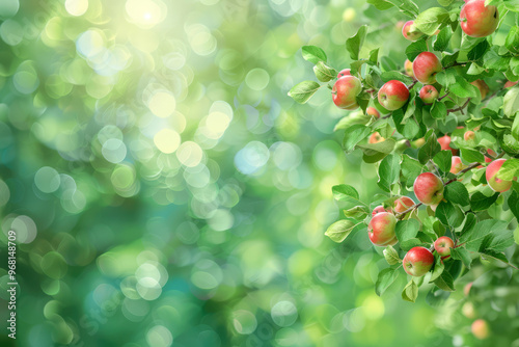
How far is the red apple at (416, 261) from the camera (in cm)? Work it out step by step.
Opposite edges: (402, 261), (434, 261)
Physical span: about 6.5 cm
Apparent span = 434 - 402 = 32 px
Focal length: about 1830 px
Depth = focal length * physical span / apparent span = 1830 * 6.5 / 32 = 371.7 cm
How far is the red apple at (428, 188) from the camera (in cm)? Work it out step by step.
Opposite edges: (428, 172), (428, 205)
Physical span: about 6.9 cm
Apparent span = 205 - 172 = 33 px
Depth = focal length * physical span / apparent span = 1830 * 6.9 / 33 = 382.6 cm
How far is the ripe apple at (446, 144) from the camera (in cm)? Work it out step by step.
Opposite edges: (443, 135), (453, 155)
Physical span: about 5.0 cm
Apparent span = sqrt((453 - 443)^2 + (155 - 135)^2) = 22 px
Depth = focal length * physical span / apparent span = 1830 * 5.0 / 22 = 415.9 cm
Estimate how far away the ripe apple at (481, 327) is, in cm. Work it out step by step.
Opposite edges: (480, 318), (480, 339)
Physical span: about 6.0 cm
Apparent span = 339 - 318 = 21 px
Depth = focal length * physical span / apparent span = 1830 * 6.0 / 21 = 522.9 cm
